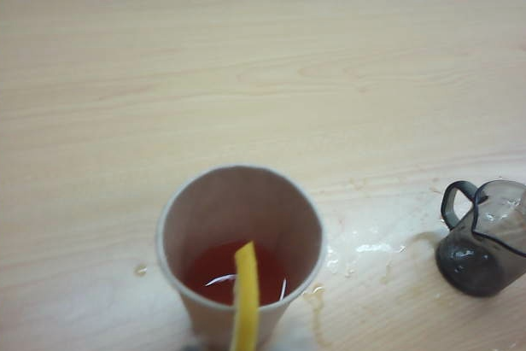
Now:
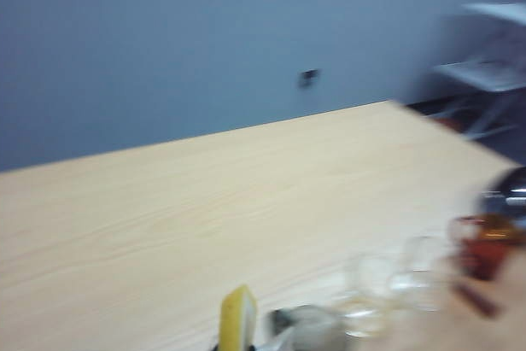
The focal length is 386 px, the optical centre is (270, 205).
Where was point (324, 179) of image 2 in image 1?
[504, 53]
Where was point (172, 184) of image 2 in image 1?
[319, 29]
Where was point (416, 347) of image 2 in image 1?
out of view
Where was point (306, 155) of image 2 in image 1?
[484, 21]
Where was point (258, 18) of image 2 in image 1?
out of view
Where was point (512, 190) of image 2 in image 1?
out of view
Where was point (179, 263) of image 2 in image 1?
[325, 115]
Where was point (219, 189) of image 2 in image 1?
[373, 43]
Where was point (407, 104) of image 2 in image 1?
out of view
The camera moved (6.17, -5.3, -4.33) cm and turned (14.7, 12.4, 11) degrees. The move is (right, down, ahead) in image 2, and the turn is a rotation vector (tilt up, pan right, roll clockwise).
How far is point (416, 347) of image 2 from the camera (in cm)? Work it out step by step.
In image 1: out of view, so can't triangulate
Depth: about 37.8 cm
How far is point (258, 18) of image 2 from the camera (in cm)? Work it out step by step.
In image 1: out of view, so can't triangulate
Depth: about 183.0 cm
